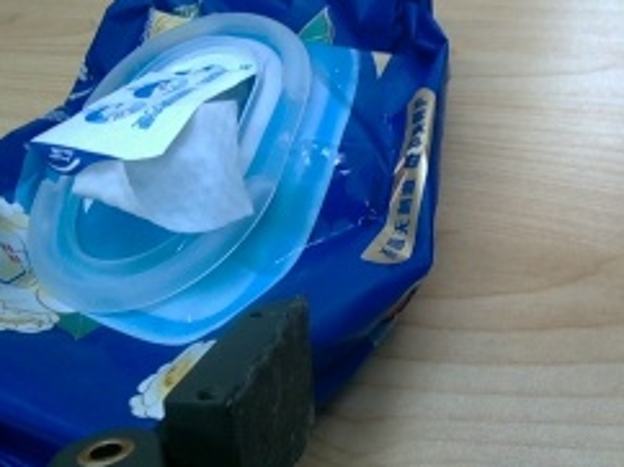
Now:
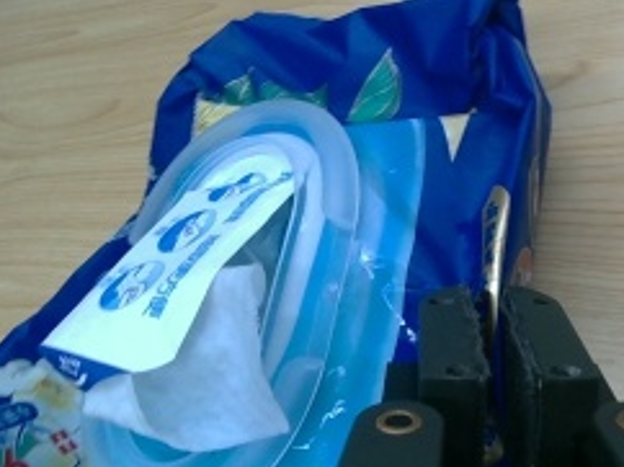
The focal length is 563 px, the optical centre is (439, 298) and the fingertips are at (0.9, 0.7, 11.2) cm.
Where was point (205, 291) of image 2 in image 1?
[189, 115]
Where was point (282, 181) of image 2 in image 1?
[242, 69]
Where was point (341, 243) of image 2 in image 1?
[294, 109]
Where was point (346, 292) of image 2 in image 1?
[295, 143]
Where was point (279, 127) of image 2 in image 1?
[239, 32]
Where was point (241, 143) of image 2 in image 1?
[203, 41]
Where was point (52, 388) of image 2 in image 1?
out of view
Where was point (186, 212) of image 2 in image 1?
[156, 80]
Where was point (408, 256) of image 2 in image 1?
[344, 127]
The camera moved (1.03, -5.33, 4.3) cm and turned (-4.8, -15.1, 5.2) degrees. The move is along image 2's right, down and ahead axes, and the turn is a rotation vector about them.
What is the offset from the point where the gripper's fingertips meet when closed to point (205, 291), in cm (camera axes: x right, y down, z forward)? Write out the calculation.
In image 1: (189, 115)
Lens distortion: small
With the camera's turn undone = (189, 115) rotated by (4.8, 15.1, -5.2) degrees = (331, 94)
Parallax in y = 94 - 291 = -197 px
Pixels from centre = 94 - 298 = -204 px
Depth = (focal length * move down - pixels from centre * move ahead) / parallax = (563 * (-5.33) - (-204) * 4.3) / (-197) = (-3000.79 - (-877.2)) / (-197) = -2123.59 / (-197) = 10.8 cm
Right of the camera = (x - centre x) * depth / focal length = (205 - 439) * 10.8 / 563 = -4.5 cm
Down from the camera = (y - centre y) * depth / focal length = (291 - 298) * 10.8 / 563 = -0.1 cm
From the fingertips = (right, down, depth) - fingertips = (-4.5, -0.1, 10.8) - (0.9, 0.7, 11.2) = (-5.4, -0.8, -0.4) cm
Would the fingertips close on that exact spot? no
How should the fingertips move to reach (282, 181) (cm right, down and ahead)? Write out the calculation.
In image 1: (242, 69)
Lens distortion: small
With the camera's turn undone = (242, 69) rotated by (4.8, 15.1, -5.2) degrees = (372, 40)
Parallax in y = 40 - 181 = -141 px
Pixels from centre = 40 - 298 = -258 px
Depth = (focal length * move down - pixels from centre * move ahead) / parallax = (563 * (-5.33) - (-258) * 4.3) / (-141) = (-3000.79 - (-1109.4)) / (-141) = -1891.39 / (-141) = 13.4 cm
Right of the camera = (x - centre x) * depth / focal length = (282 - 439) * 13.4 / 563 = -3.7 cm
Down from the camera = (y - centre y) * depth / focal length = (181 - 298) * 13.4 / 563 = -2.8 cm
From the fingertips = (right, down, depth) - fingertips = (-3.7, -2.8, 13.4) - (0.9, 0.7, 11.2) = (-4.6, -3.5, 2.2) cm
Would the fingertips close on that exact spot? no
